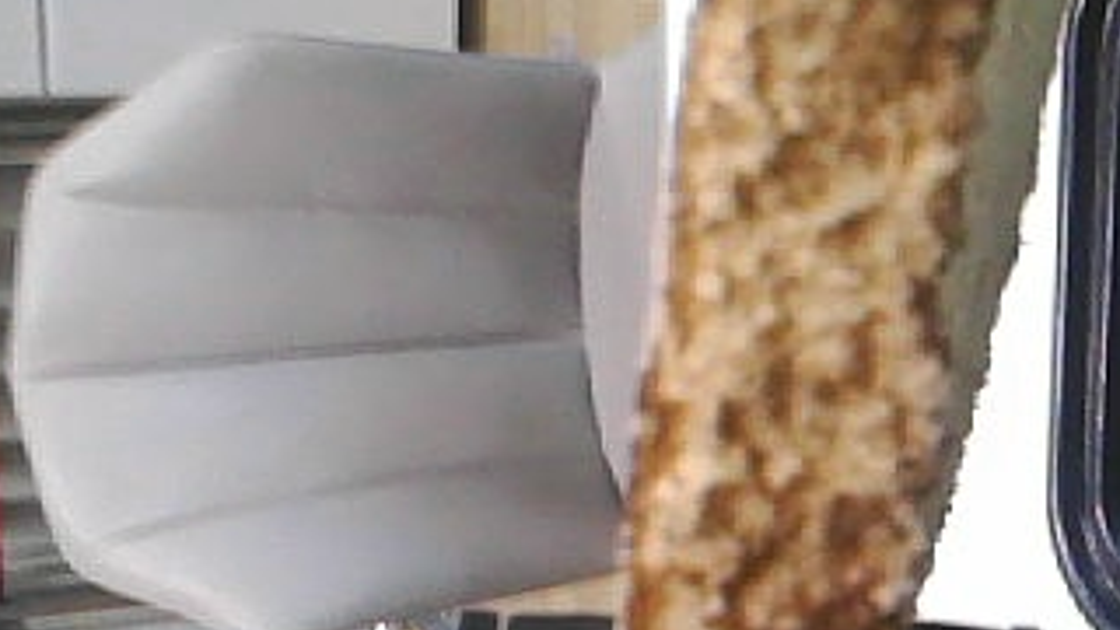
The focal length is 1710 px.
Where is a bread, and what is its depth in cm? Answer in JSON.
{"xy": [873, 33], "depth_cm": 7.7}
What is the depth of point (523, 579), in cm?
140.2
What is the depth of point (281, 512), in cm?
139.8
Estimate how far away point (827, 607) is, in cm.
8.5
